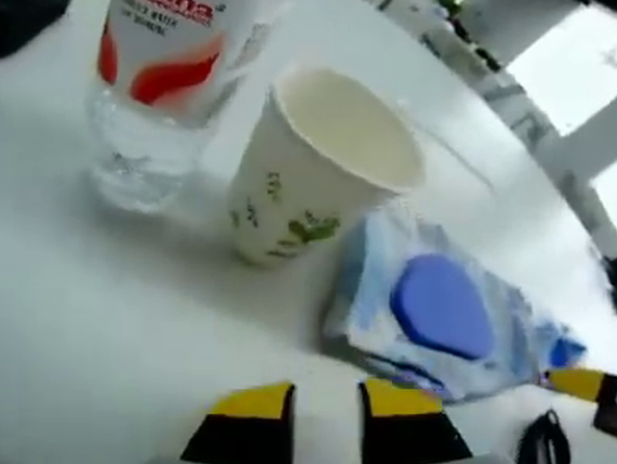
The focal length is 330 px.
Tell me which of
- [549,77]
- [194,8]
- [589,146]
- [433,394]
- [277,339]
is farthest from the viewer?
[549,77]

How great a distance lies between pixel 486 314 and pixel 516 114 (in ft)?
10.329

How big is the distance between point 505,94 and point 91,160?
317.6cm

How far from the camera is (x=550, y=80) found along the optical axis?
9.318 feet

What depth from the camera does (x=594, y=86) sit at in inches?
88.65

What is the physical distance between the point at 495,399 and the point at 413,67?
1.895ft

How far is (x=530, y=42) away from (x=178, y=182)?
16.481 feet

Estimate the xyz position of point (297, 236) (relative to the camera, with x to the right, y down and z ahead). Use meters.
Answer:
(-0.005, 0.002, 0.137)

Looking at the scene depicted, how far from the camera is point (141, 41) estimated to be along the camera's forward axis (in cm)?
7.1

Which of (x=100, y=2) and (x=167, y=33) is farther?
(x=100, y=2)

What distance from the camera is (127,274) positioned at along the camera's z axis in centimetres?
12.5

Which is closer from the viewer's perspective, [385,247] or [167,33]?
[167,33]

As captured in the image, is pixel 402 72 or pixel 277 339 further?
pixel 402 72

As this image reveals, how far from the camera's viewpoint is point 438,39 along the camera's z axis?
2.944 meters

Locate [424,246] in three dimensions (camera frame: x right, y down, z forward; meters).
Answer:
(0.085, 0.010, 0.235)

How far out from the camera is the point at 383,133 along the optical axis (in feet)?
0.472

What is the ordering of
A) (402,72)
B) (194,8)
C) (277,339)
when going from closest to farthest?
(194,8) → (277,339) → (402,72)

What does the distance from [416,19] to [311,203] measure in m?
3.287

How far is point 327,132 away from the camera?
14.1 cm

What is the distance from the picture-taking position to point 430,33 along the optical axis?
290.8cm

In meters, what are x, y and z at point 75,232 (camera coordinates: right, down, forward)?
(-0.102, -0.001, 0.119)

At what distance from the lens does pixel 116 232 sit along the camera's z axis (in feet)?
0.428

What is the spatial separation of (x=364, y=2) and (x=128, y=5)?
894mm
